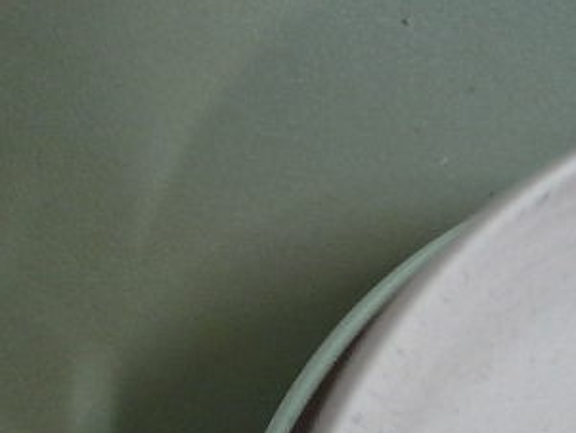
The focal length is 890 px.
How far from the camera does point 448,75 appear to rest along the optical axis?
0.769 ft

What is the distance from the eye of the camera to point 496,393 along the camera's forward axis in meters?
0.22

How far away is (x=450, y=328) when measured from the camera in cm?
20.5

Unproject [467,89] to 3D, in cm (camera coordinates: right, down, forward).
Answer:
(4.8, -3.4, 23.7)

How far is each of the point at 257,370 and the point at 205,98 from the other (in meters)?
0.07

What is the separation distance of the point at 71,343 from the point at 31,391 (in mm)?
13

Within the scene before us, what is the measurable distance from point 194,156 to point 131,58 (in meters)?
0.03

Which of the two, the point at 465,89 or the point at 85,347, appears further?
the point at 465,89

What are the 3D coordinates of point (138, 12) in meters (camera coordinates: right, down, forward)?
(-0.033, -0.046, 0.199)

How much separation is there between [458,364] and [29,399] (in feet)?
0.32

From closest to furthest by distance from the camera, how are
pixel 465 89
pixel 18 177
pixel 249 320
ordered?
1. pixel 18 177
2. pixel 249 320
3. pixel 465 89

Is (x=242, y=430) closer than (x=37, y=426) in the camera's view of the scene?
No

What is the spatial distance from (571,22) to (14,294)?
16.7 cm

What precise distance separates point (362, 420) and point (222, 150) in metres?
0.07

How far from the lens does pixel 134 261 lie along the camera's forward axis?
0.20 metres

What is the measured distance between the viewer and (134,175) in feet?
0.66

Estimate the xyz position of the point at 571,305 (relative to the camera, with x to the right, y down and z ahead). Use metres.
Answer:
(0.071, 0.022, 0.223)

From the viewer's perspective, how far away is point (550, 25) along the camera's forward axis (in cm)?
24.8

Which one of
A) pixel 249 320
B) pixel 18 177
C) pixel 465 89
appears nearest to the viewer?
pixel 18 177

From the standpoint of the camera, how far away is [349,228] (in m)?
0.22

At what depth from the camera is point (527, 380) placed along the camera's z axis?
22.3 centimetres

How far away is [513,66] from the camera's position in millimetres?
243

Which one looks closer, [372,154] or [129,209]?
[129,209]
